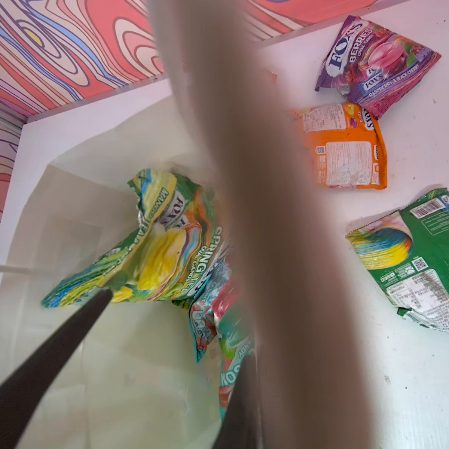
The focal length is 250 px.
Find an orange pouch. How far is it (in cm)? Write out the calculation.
Location: (341, 136)
Edge pixels: (334, 104), (349, 187)
Size in the image = √((349 − 334)² + (187 − 104)²) = 84 px
Actual size ≈ 12.0 cm
Depth = focal length × actual size ÷ size in the image = 250 × 12.0 ÷ 84 = 35.7 cm
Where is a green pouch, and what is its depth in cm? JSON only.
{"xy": [436, 272], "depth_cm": 27.6}
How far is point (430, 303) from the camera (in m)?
0.27
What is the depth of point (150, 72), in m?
0.57
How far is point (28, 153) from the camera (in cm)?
62.8
